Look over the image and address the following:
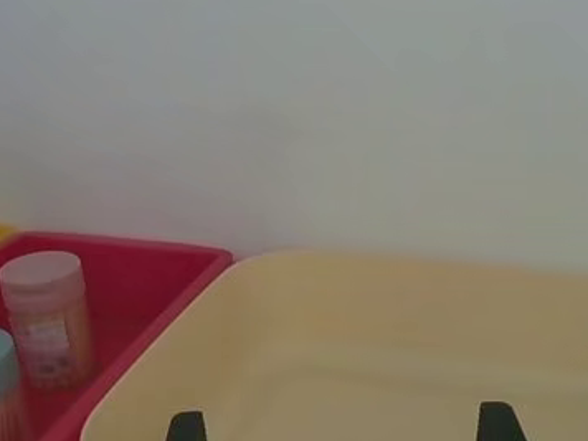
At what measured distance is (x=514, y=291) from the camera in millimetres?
387

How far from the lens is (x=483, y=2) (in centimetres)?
38.0

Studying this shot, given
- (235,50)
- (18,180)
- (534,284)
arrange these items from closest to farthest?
(534,284) < (235,50) < (18,180)

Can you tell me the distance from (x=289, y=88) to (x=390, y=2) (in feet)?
0.27

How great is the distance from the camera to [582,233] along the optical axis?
0.41 meters

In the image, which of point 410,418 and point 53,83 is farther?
point 53,83

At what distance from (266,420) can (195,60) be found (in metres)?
0.24

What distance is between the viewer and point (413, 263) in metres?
0.43

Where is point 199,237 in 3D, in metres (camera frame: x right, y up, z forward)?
(-0.070, -0.013, 0.486)

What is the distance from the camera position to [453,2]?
38.5cm

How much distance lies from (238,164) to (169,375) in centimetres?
17.2

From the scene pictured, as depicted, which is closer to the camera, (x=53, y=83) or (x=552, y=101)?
(x=552, y=101)

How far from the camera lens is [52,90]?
18.91 inches

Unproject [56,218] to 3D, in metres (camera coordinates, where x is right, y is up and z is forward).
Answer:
(-0.187, 0.001, 0.520)

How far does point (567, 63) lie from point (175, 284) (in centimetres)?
29.6

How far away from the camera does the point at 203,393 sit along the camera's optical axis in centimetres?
37.7

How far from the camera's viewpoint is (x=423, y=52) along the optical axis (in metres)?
0.40

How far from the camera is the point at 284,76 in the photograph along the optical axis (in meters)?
0.43

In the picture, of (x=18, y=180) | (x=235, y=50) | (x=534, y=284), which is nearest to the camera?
(x=534, y=284)

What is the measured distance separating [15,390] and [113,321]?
17.6 centimetres

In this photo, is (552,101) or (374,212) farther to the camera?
(374,212)

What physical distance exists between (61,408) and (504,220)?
0.31m

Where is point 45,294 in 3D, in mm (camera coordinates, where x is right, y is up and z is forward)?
(-151, -46, 396)
